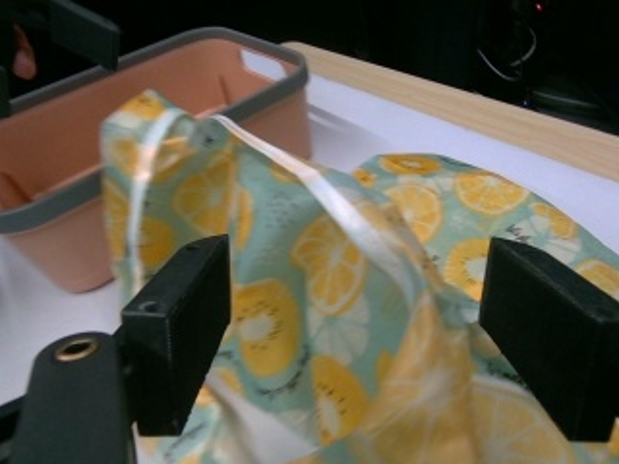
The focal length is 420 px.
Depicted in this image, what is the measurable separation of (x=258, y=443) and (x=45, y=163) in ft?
1.127

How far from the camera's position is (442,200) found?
0.292 m

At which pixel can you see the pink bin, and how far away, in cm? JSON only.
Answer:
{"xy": [51, 207], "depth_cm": 26.3}

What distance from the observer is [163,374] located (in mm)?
68

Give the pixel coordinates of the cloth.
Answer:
(331,261)

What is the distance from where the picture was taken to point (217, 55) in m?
0.459

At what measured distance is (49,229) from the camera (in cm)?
27.2

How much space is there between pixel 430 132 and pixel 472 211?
148 millimetres

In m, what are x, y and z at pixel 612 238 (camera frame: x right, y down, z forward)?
(0.201, 0.004, 0.274)

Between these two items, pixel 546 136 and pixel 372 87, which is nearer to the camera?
pixel 546 136

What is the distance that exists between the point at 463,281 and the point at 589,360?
0.199m

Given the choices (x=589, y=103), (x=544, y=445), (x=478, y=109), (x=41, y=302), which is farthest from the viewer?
(x=589, y=103)

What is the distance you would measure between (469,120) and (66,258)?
0.383 metres

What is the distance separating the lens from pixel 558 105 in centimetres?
151.1

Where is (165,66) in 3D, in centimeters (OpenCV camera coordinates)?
(-15.2, -17.5, 44.6)

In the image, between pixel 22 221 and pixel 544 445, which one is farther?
pixel 22 221

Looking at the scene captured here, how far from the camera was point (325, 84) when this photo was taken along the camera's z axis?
0.506m

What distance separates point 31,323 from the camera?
0.310 m

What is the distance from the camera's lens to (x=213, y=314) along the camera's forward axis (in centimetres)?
8.7
